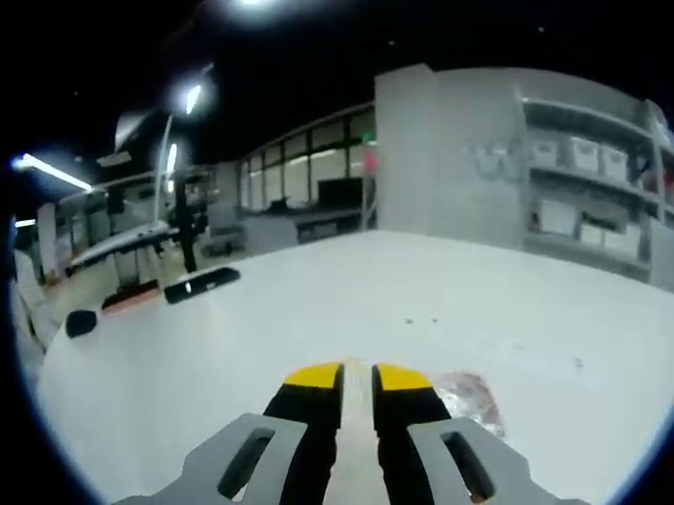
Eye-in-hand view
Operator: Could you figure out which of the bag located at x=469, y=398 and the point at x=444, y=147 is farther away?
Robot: The point at x=444, y=147
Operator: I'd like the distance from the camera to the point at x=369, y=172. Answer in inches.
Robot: Approx. 96.5 inches
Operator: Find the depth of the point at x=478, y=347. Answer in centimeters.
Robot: Approx. 20.8 centimeters
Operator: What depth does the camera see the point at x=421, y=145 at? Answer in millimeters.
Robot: Approx. 2147 millimeters
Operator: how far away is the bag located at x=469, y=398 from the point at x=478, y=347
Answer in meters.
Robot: Approx. 0.085 meters
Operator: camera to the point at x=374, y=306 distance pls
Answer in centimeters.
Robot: Approx. 31.9 centimeters
